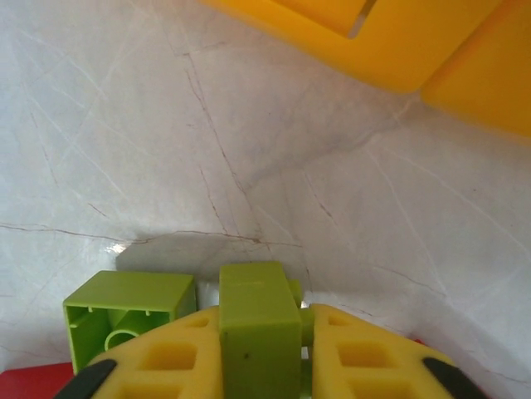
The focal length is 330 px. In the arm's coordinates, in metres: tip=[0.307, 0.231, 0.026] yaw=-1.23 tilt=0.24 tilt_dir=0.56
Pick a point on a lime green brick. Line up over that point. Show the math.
Lime green brick: pixel (119, 305)
Going straight down, the gripper lands at: (266, 323)
Error right in the picture ~ -0.038 m
Error up in the picture ~ 0.008 m
Picture right, in the arm's axes = (cos(yaw), sin(yaw)) = (cos(-1.23), sin(-1.23)) = (0.334, -0.942)
Picture up, in the arm's axes = (-sin(yaw), cos(yaw)) = (0.942, 0.334)
Move = error right * picture right + error up * picture up = -0.038 * (0.334, -0.942) + 0.008 * (0.942, 0.334) = (-0.005, 0.038) m
Target = tip + move = (0.307, 0.231) + (-0.005, 0.038) = (0.302, 0.269) m
Distance to move = sqrt((-0.005)**2 + 0.038**2) = 0.038 m
Lined up to begin with (within 0.02 m)? 0.038 >= 0.02, so no
